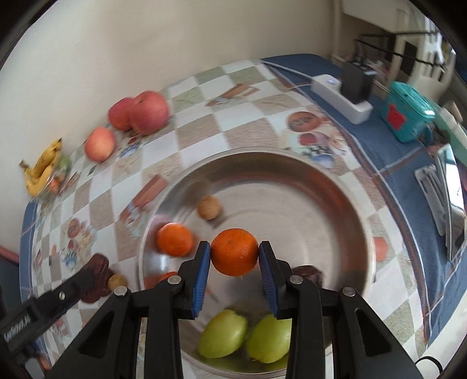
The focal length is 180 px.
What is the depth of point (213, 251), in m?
0.121
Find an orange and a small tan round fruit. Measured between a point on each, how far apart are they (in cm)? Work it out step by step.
Orange: at (234, 249), depth: about 11.5 cm
Small tan round fruit: at (210, 207), depth: about 18.1 cm
Offset across the image: about 3.5 cm
Depth offset = 18.1 - 11.5 = 6.6 cm
Distance = sqrt(offset across the image^2 + depth offset^2) = sqrt(3.5^2 + 6.6^2) = 7.5 cm
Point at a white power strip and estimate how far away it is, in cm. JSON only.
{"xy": [326, 86], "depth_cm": 22.6}
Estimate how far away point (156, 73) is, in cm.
31.2
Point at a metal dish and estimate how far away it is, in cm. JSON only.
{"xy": [274, 194], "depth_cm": 19.2}
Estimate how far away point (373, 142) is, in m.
0.190
